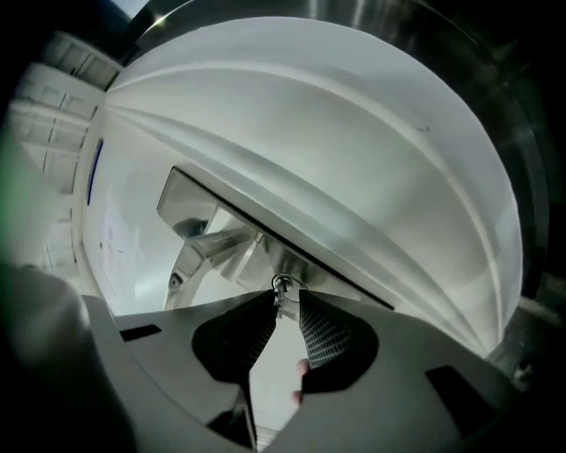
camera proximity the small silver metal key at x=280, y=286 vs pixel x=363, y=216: Pixel x=363, y=216.
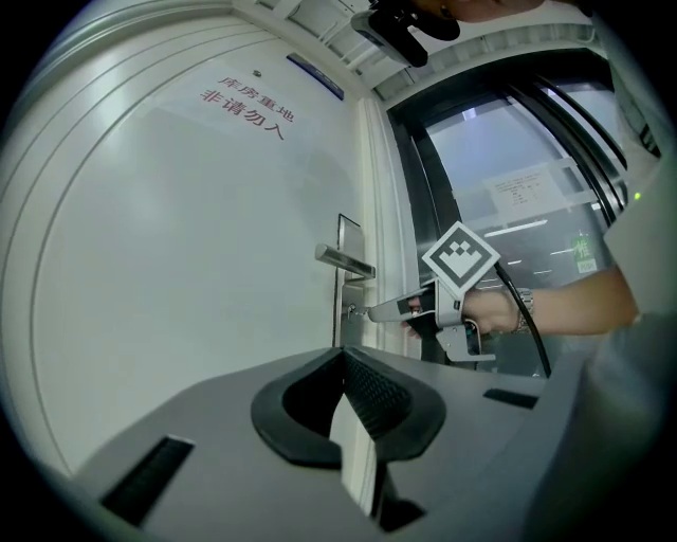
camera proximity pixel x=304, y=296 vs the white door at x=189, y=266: The white door at x=189, y=266.
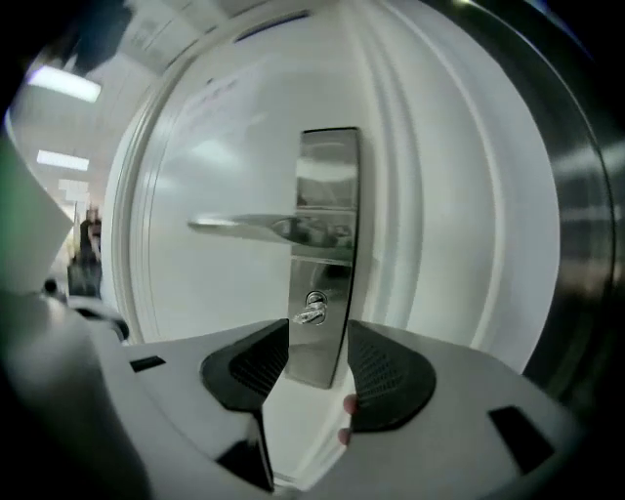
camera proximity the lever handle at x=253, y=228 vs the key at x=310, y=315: The lever handle.
